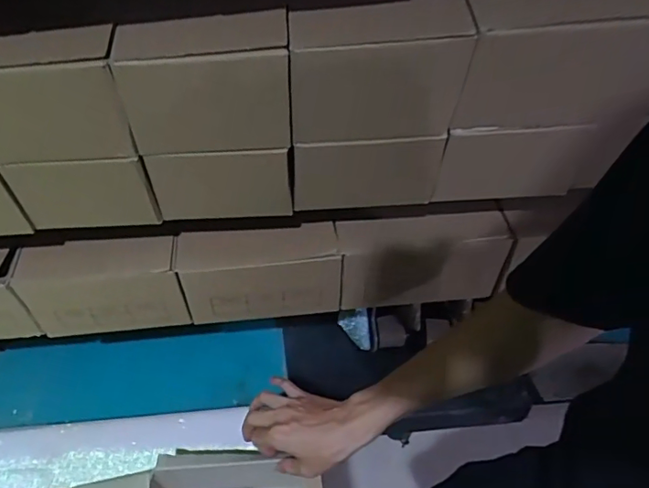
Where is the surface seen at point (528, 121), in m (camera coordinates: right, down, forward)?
(0.175, -0.106, 0.486)

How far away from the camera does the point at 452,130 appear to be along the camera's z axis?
1.600ft

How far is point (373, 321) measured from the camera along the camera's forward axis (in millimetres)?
886

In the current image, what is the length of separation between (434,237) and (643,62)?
250mm

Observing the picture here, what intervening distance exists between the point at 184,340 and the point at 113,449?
0.25 meters

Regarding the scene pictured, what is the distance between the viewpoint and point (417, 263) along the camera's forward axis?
0.64 m

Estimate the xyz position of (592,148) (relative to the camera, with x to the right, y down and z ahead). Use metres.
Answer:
(0.247, -0.087, 0.525)

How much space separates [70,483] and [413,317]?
567 millimetres

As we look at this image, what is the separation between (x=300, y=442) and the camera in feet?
1.75

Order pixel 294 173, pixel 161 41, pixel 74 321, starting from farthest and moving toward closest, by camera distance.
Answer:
pixel 74 321
pixel 294 173
pixel 161 41

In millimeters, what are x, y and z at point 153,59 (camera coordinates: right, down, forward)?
(-127, -137, 381)

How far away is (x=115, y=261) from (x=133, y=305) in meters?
0.06

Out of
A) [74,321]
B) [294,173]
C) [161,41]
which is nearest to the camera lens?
[161,41]

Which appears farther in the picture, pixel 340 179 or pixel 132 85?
pixel 340 179

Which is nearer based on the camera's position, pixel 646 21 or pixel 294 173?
pixel 646 21

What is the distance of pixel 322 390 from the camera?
2.975 feet

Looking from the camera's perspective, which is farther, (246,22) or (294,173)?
(294,173)

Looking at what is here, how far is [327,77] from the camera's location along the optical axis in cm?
42.9

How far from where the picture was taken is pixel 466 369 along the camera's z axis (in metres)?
0.51

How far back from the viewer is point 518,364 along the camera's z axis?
494 mm

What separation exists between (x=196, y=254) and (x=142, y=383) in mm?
391

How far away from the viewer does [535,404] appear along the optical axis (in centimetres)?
88.9

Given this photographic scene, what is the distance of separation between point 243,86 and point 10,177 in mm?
241
